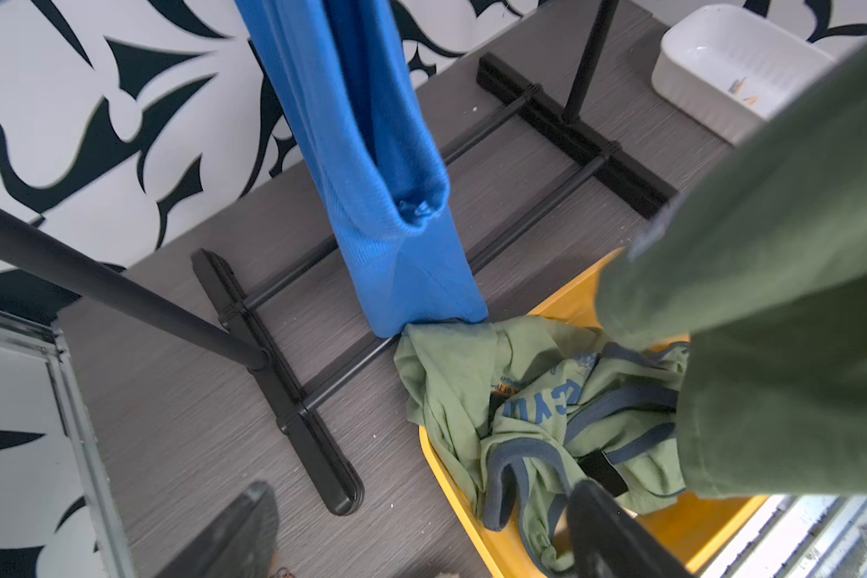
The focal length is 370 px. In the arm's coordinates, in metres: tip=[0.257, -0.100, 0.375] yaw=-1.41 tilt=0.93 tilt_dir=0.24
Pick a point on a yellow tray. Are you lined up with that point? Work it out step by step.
Yellow tray: at (696, 525)
Spot straight below the gripper: (448, 491)
Offset right in the image ~ 0.231 m
Offset up in the image ~ -0.028 m
Image right, in the arm's axes = (cos(yaw), sin(yaw)) = (cos(-1.41), sin(-1.41)) = (0.160, -0.987)
Image up, in the arm's axes = (-sin(yaw), cos(yaw)) = (0.987, 0.160)
Move = offset right * image right + offset up * image up = 0.231 * (0.160, -0.987) + (-0.028) * (0.987, 0.160) = (0.009, -0.232) m
Goal = tip + move = (0.257, -0.100) + (0.009, -0.232) = (0.266, -0.332) m
Length of the move = sqrt(0.009**2 + (-0.232)**2) = 0.232 m
Lined up (within 0.02 m)? 0.232 >= 0.02, so no
